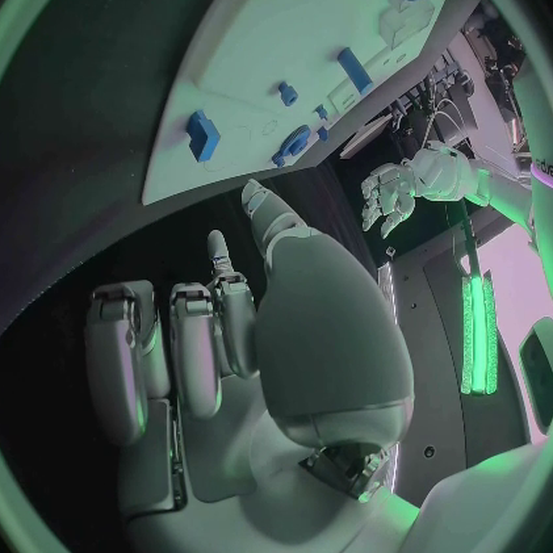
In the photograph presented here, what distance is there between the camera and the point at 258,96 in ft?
0.366

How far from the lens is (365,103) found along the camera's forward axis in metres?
0.332

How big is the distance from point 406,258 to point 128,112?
3037mm

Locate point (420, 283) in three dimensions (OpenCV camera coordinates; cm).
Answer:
(173.2, 8.2, 173.0)

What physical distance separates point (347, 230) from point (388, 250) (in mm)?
1241

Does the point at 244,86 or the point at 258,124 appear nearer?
the point at 244,86

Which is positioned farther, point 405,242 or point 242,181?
point 405,242

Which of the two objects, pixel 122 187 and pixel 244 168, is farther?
pixel 244 168

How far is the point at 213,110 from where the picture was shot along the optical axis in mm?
110

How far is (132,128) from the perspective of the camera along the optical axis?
0.074 m

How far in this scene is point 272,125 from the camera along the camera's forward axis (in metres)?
0.192

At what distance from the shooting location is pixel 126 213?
0.444 ft

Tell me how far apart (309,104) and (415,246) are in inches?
117.83

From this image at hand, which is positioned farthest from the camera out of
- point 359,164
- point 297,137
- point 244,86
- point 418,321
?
point 359,164

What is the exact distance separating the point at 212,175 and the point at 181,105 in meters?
0.118

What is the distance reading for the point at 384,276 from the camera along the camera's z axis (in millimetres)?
2409

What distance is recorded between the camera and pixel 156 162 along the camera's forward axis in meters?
0.113

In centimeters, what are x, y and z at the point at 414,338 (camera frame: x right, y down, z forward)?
(128.0, 46.9, 133.5)

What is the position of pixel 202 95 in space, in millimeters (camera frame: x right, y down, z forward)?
(-50, -100, 91)

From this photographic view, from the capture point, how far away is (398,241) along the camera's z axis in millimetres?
2416

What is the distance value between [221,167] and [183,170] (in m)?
0.062

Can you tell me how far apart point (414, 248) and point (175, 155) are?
3.122 meters

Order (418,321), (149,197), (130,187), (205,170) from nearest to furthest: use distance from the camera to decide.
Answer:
(130,187) → (149,197) → (205,170) → (418,321)
